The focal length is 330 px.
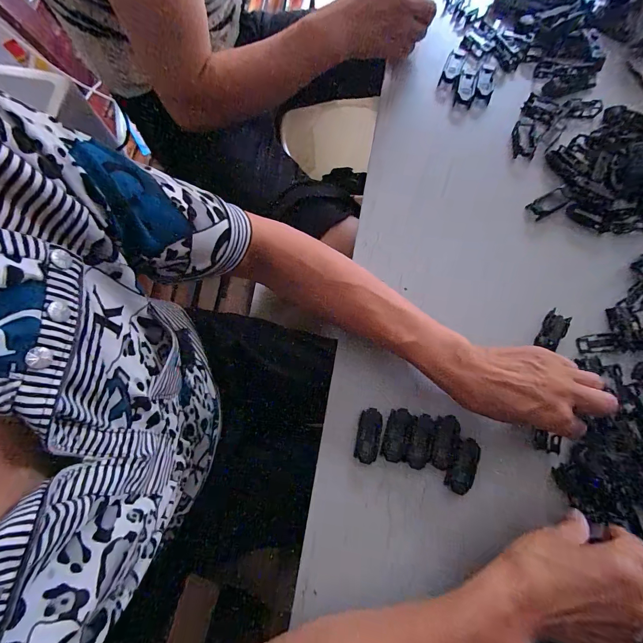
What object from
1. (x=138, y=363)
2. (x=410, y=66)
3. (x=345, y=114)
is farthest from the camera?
(x=345, y=114)

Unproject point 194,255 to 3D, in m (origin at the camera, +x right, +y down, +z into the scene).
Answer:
(-0.097, -0.050, 0.251)

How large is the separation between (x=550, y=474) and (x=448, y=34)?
55.7cm

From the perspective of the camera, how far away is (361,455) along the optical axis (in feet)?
1.055

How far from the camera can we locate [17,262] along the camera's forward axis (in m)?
0.165

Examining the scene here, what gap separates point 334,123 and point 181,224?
742mm

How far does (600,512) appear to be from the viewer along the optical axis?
30.3cm

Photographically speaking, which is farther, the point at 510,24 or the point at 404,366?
the point at 510,24

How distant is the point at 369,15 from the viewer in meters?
0.388

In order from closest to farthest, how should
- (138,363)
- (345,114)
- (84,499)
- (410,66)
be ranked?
(84,499) → (138,363) → (410,66) → (345,114)

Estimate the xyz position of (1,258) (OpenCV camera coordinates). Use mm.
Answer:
(-154, -30, 159)

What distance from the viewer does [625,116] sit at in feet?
1.331

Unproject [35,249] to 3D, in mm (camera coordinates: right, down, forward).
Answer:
(-151, -38, 175)

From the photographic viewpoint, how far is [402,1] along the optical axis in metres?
0.376

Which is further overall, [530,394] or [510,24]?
[510,24]

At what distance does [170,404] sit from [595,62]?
0.648m

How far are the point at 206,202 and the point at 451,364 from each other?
0.246 metres

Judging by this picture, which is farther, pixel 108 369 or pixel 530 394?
pixel 530 394

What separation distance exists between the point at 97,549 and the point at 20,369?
123 millimetres

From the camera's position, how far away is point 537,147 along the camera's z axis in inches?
15.79

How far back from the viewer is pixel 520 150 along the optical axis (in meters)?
0.401

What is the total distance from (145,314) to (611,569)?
14.84 inches

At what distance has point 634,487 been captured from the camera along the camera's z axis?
12.23 inches
